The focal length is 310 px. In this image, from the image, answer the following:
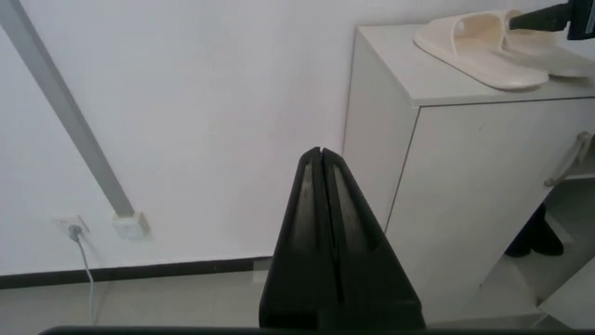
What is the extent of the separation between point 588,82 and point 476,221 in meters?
0.195

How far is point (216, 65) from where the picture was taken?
477 millimetres

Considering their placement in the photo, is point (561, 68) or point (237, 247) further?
point (237, 247)

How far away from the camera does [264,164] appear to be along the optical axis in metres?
0.601

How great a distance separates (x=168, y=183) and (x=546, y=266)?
78.0 cm

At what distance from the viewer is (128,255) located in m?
0.741

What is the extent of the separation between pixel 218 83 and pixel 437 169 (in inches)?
13.91

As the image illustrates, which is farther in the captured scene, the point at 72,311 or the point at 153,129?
the point at 72,311

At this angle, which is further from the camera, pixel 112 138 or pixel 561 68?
pixel 112 138

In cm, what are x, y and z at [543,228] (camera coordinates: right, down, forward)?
(46.5, 10.6, 56.1)

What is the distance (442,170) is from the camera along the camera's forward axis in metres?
0.335

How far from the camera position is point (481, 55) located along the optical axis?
1.053ft

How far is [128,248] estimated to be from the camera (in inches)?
28.59

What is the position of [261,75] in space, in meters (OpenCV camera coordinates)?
(-0.053, -0.155, 0.494)

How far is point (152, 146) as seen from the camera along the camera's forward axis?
554mm

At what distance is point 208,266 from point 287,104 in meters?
0.488

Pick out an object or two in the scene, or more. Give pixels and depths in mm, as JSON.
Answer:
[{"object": "wall socket", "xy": [72, 228], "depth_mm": 661}, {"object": "white cabinet", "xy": [465, 177], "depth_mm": 346}, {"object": "grey conduit", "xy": [64, 111], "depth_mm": 486}]

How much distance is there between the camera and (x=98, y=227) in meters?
0.672
